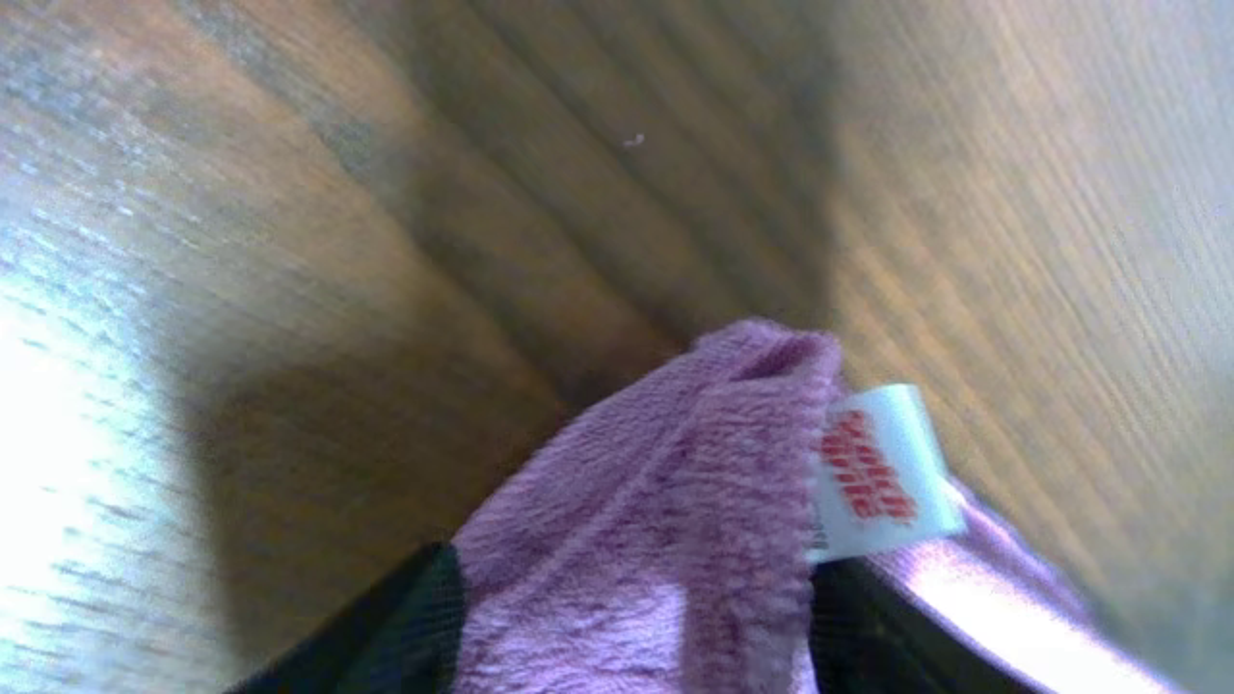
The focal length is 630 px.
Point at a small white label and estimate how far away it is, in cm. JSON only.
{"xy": [884, 504], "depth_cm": 9.1}
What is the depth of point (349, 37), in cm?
8.4
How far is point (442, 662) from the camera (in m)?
0.09
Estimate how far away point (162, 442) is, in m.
0.08
